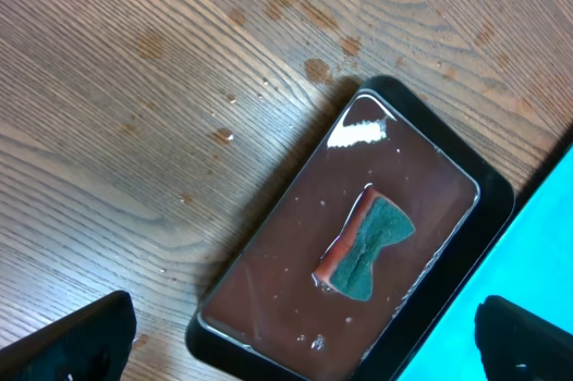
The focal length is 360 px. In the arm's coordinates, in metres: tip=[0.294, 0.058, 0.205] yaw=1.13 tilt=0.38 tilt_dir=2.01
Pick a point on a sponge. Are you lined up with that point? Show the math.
Sponge: pixel (378, 226)
Where the gripper would land: (242, 184)
Error right in the image ≈ 0.114 m
Error up in the image ≈ -0.036 m
Image right, in the arm's axes = (cos(yaw), sin(yaw)) = (cos(1.13), sin(1.13)) = (0.427, 0.904)
Image up, in the arm's axes = (-sin(yaw), cos(yaw)) = (-0.904, 0.427)
Move = error right × image right + error up × image up = 0.114 × (0.427, 0.904) + (-0.036) × (-0.904, 0.427) = (0.081, 0.088) m
New position = tip + move = (0.294, 0.058) + (0.081, 0.088) = (0.375, 0.146) m
Distance to move = √(0.081² + 0.088²) = 0.120 m
Lined up (within 0.02 m)? 0.120 ≥ 0.02, so no
